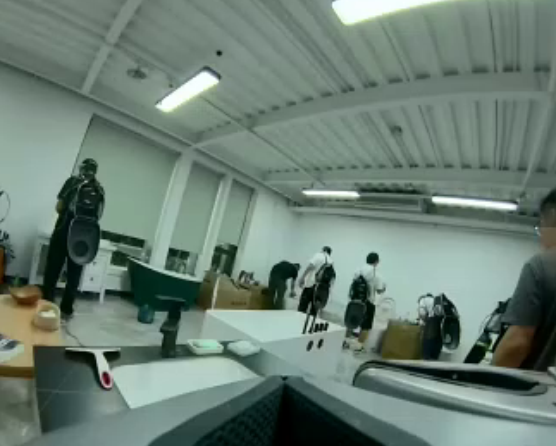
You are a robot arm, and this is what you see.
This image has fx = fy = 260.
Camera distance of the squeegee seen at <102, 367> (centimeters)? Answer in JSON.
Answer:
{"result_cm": 47.8}
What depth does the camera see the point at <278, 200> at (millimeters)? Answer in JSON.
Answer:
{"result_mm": 5800}
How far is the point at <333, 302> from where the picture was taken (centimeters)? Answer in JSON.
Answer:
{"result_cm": 489.7}
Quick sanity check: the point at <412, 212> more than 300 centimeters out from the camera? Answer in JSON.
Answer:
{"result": true}
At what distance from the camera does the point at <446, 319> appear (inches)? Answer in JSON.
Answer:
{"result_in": 117.0}
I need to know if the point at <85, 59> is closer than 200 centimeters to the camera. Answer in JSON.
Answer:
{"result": false}
